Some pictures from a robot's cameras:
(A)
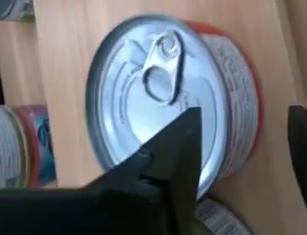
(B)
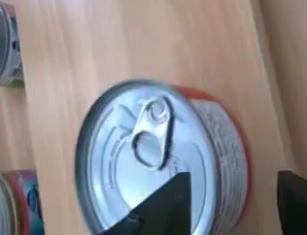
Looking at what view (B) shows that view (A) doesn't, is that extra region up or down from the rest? up
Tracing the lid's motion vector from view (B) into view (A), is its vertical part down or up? up
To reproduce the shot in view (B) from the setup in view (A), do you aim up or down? up
